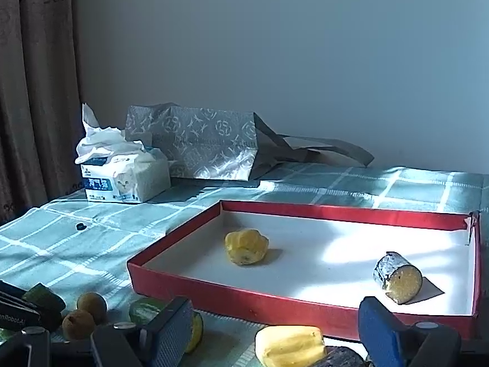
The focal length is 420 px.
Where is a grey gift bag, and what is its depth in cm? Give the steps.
Position in the image: (201, 141)
Edges: (245, 179), (252, 112)
Span in the image = √((252 − 245)² + (179 − 112)²) = 67 px
True span ≈ 11.0 cm
Depth = focal length × true span ÷ span in the image = 420 × 11.0 ÷ 67 = 69.0 cm
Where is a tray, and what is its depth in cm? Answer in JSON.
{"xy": [315, 272], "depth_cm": 40.3}
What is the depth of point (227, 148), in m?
0.699
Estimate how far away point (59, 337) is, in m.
0.318
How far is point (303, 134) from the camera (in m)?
0.954
